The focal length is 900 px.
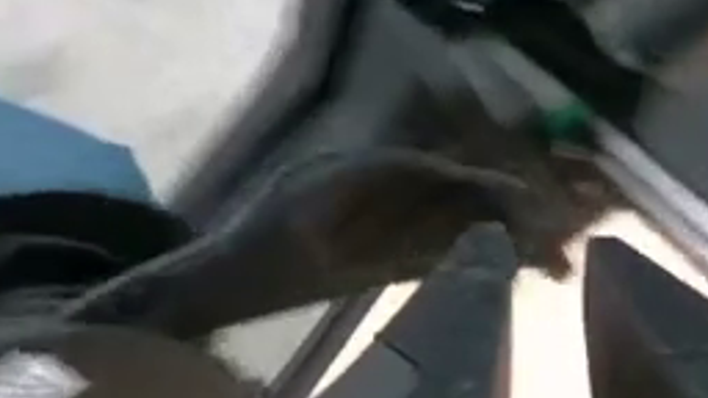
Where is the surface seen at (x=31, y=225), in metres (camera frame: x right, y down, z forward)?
(-0.050, 0.004, 0.150)

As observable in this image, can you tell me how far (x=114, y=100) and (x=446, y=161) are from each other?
1587mm

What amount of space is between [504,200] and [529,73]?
2.1 centimetres

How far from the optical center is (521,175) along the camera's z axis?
5.52 inches

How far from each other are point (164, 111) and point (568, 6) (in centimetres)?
155.0

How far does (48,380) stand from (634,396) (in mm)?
82

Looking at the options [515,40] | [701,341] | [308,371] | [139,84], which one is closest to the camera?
[701,341]

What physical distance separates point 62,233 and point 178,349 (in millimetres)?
28

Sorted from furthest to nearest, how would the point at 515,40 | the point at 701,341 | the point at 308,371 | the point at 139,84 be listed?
1. the point at 139,84
2. the point at 308,371
3. the point at 515,40
4. the point at 701,341

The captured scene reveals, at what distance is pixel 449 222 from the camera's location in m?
0.160

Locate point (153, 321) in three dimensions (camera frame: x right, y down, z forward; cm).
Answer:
(-3.3, 2.0, 16.0)

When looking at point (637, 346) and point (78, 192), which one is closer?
point (637, 346)

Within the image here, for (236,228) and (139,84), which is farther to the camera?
(139,84)

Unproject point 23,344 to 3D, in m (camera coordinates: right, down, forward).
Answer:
(-0.045, 0.020, 0.132)

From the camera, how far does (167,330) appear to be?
16.2 centimetres

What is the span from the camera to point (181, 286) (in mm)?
157

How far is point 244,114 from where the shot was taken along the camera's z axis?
16.5cm

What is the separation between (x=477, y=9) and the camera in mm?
148

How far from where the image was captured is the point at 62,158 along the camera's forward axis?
76.0 centimetres

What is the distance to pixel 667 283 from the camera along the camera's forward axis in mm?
88

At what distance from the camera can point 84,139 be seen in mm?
786

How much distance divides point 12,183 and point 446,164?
25.85 inches
